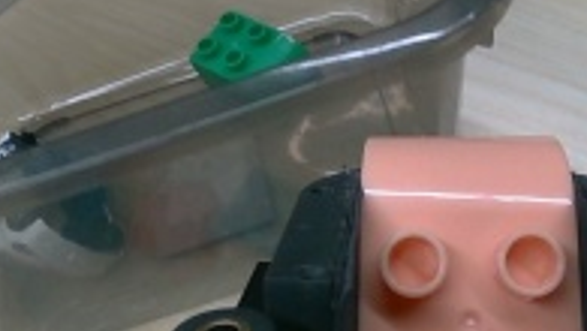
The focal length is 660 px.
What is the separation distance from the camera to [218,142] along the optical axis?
15.0 centimetres

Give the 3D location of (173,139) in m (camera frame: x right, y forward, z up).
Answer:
(-0.025, 0.148, 0.005)

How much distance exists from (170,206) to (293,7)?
174mm

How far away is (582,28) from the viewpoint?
288 millimetres

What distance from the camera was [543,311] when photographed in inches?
3.56

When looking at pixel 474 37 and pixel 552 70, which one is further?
pixel 552 70

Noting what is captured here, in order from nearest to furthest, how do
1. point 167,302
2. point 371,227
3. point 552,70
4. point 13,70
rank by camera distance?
point 371,227
point 167,302
point 552,70
point 13,70

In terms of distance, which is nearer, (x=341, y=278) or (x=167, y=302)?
(x=341, y=278)

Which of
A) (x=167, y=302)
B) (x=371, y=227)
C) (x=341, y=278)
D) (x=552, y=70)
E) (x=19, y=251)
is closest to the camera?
(x=341, y=278)

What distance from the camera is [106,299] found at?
0.241m

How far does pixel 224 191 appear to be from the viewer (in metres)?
0.195

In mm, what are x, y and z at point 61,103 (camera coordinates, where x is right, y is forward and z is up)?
(-110, 341, 30)

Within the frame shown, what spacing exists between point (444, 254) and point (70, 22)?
0.323 meters

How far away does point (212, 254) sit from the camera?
230 mm

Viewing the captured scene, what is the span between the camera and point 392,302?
0.312 ft

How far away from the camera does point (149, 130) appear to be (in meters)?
0.149

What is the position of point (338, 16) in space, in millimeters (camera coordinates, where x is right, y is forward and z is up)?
(23, 326, 74)

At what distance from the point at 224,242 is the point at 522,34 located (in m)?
0.171

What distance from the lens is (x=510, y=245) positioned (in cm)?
9.1

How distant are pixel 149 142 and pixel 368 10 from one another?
0.658ft

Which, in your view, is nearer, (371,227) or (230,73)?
(371,227)

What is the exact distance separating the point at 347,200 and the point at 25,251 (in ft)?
0.425

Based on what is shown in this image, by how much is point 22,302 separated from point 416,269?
0.167 m
